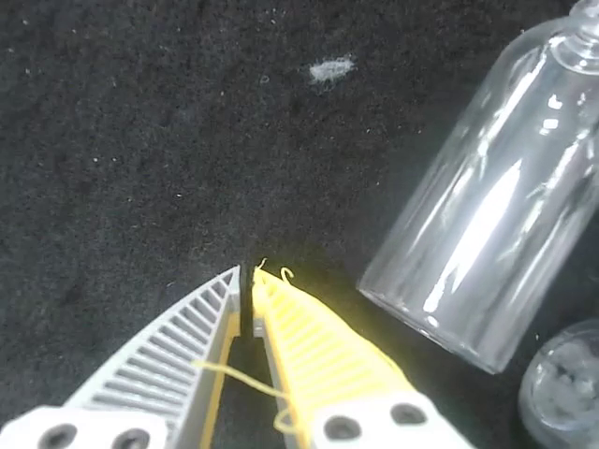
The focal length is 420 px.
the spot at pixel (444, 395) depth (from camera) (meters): 0.137
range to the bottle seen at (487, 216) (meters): 0.115
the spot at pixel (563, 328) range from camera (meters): 0.140
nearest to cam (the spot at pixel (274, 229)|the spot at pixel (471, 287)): spot at pixel (471, 287)
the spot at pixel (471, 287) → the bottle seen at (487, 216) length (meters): 0.020
